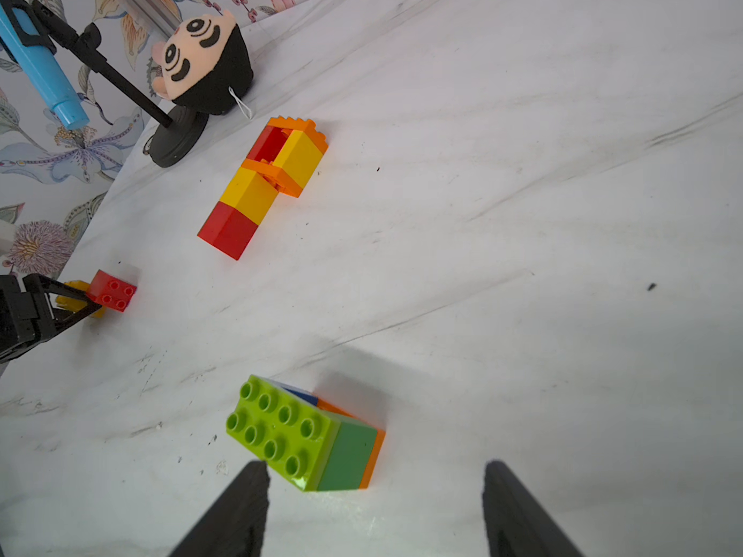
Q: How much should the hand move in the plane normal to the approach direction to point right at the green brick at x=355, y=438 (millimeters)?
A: Shift 11 mm left and 65 mm down.
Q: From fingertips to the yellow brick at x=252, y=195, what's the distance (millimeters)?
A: approx 303 mm
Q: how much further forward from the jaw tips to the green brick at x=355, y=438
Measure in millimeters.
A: About 73 mm, forward only.
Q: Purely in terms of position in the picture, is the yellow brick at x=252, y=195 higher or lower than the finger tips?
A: The yellow brick at x=252, y=195 is higher in the picture.
